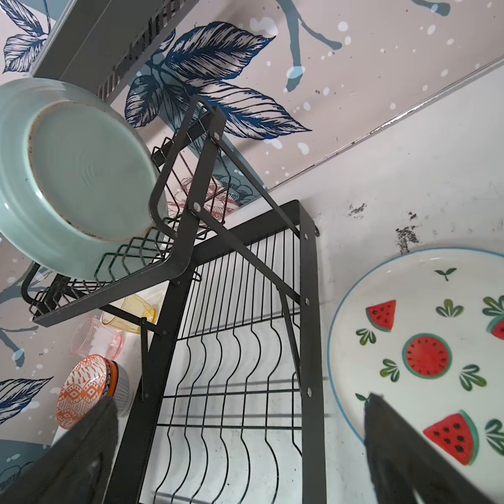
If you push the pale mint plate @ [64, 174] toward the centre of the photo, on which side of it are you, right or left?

left

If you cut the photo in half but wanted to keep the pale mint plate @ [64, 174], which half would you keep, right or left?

left

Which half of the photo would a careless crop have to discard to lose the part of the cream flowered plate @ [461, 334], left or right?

right

